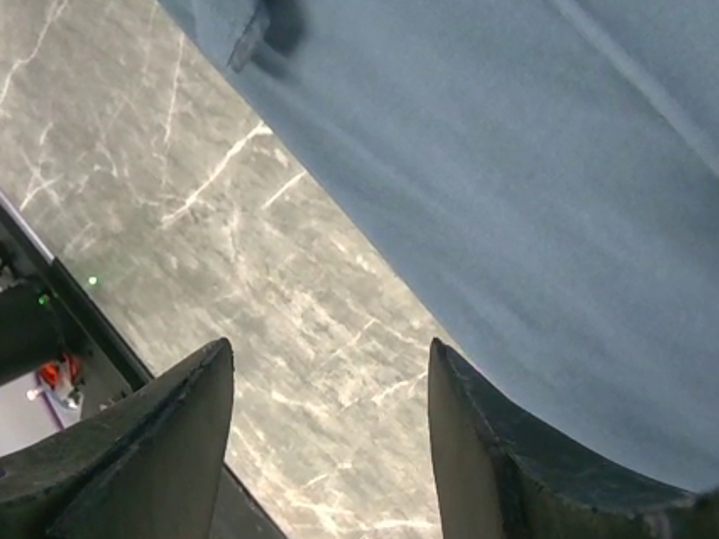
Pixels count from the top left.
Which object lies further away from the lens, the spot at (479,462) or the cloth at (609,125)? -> the cloth at (609,125)
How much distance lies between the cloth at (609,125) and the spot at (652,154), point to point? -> 0.015m
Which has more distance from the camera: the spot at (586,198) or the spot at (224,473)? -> the spot at (224,473)
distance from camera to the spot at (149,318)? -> 0.421m
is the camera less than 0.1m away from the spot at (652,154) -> no
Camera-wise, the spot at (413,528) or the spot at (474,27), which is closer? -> the spot at (474,27)
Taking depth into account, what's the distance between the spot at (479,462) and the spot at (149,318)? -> 0.367m
